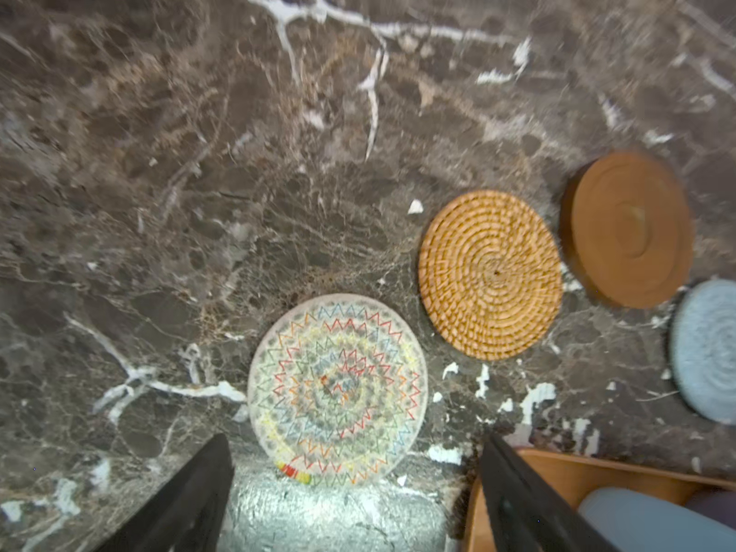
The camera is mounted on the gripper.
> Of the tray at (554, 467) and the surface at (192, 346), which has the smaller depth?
the surface at (192, 346)
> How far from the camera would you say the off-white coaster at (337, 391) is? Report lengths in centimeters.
18.4 centimeters
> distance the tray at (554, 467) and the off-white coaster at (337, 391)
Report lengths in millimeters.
157 millimeters
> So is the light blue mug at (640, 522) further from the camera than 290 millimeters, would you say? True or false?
false
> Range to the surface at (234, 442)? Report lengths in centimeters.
17.1 centimeters
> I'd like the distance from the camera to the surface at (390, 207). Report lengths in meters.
0.200 meters
